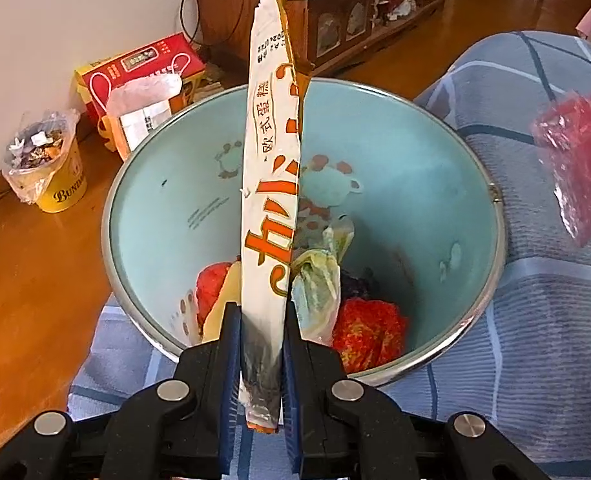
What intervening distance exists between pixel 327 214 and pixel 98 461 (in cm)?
32.1

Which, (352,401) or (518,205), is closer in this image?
(352,401)

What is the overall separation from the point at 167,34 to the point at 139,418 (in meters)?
1.424

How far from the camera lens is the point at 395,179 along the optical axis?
0.298m

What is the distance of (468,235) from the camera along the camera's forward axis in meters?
0.222

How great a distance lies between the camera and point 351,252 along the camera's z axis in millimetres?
380

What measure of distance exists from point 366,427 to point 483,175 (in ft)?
0.609

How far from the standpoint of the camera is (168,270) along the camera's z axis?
10.70 inches

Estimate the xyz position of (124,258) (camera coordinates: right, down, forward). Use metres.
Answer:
(-0.088, 0.010, 0.193)

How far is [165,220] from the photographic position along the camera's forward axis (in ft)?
0.880

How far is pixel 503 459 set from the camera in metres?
0.057

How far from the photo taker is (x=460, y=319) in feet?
0.518

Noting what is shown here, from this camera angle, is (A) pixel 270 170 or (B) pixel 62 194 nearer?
(A) pixel 270 170

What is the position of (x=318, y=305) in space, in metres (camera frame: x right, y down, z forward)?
(0.017, 0.047, 0.280)

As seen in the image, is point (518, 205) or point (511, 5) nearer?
point (518, 205)

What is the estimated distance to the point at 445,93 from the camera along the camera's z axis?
300 mm

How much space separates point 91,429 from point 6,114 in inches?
47.59

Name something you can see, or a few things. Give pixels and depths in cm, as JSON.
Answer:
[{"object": "long snack wrapper", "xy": [271, 192], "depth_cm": 11.8}, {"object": "bin", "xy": [471, 258], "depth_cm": 21.1}]
